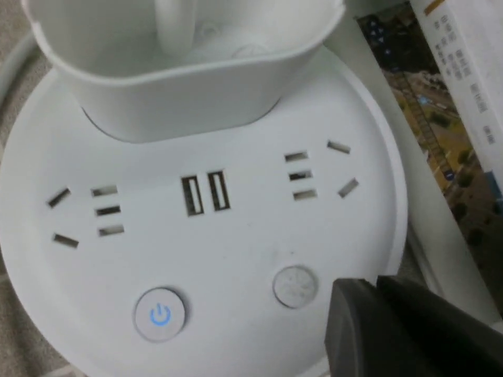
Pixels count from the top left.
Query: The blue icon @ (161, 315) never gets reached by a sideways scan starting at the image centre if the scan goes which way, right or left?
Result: Right
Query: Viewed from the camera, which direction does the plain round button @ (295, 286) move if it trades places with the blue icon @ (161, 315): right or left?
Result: Left
